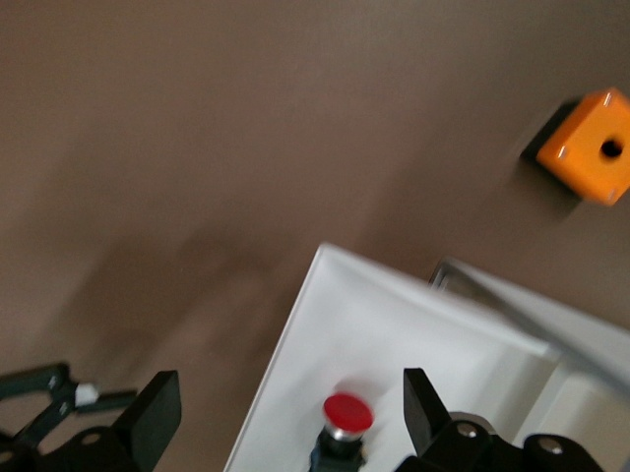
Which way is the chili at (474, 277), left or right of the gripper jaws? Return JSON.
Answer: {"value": null}
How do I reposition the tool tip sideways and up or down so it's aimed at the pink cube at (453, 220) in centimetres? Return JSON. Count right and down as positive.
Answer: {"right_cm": null, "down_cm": null}
